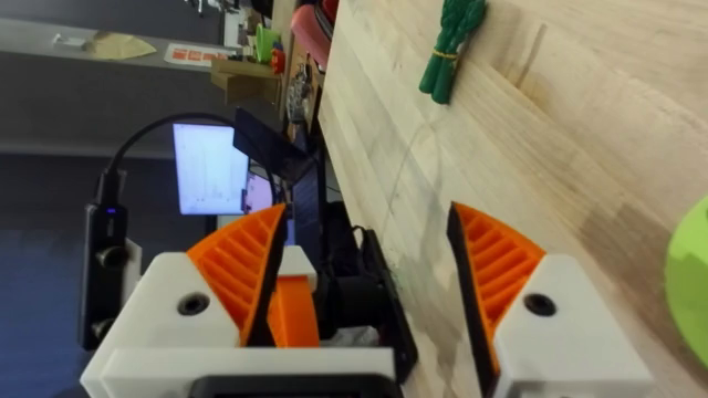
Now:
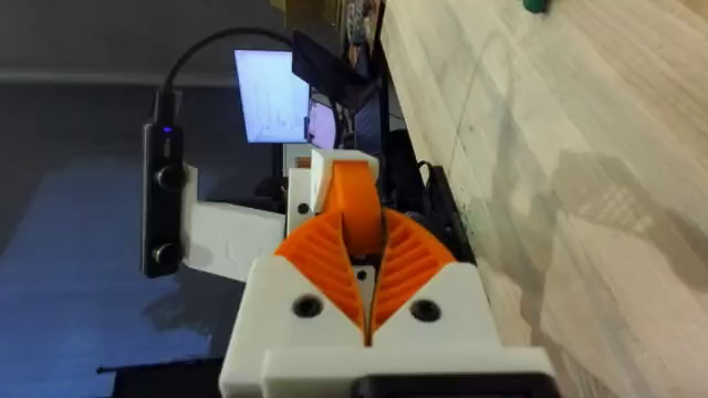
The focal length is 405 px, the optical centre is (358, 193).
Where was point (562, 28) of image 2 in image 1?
[460, 116]
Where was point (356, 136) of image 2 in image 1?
[294, 206]
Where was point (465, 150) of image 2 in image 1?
[393, 215]
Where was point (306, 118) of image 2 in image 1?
[244, 190]
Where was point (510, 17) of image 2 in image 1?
[423, 106]
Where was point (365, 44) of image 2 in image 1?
[304, 122]
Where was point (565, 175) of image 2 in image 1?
hidden
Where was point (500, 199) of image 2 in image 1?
[423, 255]
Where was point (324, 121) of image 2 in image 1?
[262, 192]
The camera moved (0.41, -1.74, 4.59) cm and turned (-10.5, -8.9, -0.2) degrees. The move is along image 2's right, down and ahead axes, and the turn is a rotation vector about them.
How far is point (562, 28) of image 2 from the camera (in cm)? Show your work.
In image 1: (460, 116)
Lens distortion: small
Without the rotation = (460, 116) rotated by (10.5, 8.9, 0.2) degrees = (539, 29)
Parallax in x = 539 - 562 = -23 px
Pixels from centre = 539 - 358 = 181 px
Depth = (focal length × move right - pixels from centre × move ahead) / parallax = (405 × 0.41 - 181 × 4.59) / (-23) = (166.05 - 830.79) / (-23) = -664.74 / (-23) = 28.9 cm
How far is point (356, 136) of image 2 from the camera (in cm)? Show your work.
In image 1: (294, 206)
Lens distortion: small
Without the rotation = (294, 206) rotated by (10.5, 8.9, 0.2) degrees = (357, 131)
Parallax in y = 131 - 136 = -5 px, too small to triangulate
Depth by eye ≈ 98.8 cm
